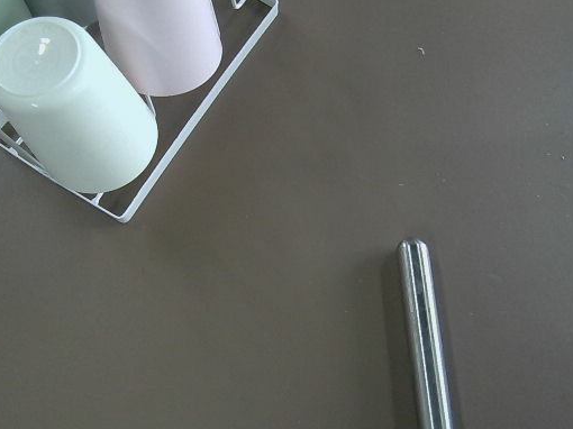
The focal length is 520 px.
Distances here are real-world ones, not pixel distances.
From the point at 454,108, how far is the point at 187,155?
22.5 cm

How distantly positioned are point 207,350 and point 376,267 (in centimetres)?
14.3

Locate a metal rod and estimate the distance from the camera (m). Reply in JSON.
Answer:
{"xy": [427, 366], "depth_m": 0.369}

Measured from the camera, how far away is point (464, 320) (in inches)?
15.54

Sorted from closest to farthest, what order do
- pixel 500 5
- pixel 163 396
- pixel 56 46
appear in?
pixel 56 46 → pixel 163 396 → pixel 500 5

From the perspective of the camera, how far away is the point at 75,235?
402 millimetres

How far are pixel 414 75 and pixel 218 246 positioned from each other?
219mm

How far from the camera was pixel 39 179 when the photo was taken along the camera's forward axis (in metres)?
0.413

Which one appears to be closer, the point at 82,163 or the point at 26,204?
the point at 82,163

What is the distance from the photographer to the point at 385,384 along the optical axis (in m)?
0.380

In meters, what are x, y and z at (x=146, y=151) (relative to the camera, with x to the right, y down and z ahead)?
(-0.086, -0.039, 0.324)

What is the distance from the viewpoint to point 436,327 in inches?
14.83

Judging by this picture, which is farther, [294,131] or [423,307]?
[294,131]

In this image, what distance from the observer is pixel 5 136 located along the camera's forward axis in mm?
343

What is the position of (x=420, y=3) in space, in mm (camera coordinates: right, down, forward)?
(118, -185, 466)

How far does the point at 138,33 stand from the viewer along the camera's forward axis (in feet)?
0.986

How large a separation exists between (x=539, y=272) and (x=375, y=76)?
0.679ft

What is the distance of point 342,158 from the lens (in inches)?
16.77
